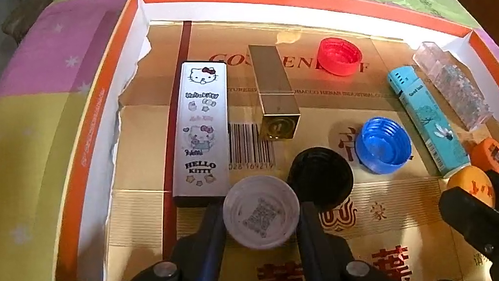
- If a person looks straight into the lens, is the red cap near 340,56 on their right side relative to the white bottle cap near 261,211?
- no
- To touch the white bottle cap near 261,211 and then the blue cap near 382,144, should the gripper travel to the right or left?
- right
